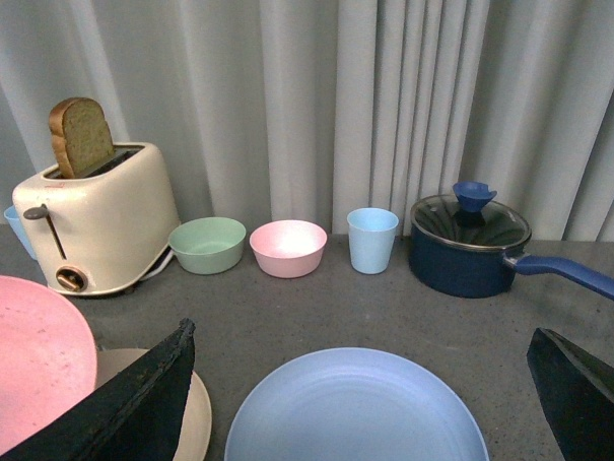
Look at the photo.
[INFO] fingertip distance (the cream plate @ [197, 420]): 32.8 cm
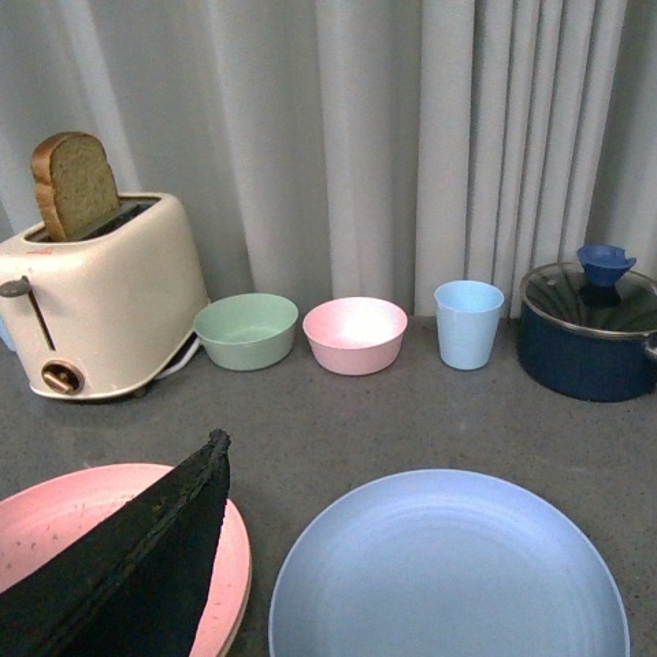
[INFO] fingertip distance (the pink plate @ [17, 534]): 42.7 cm
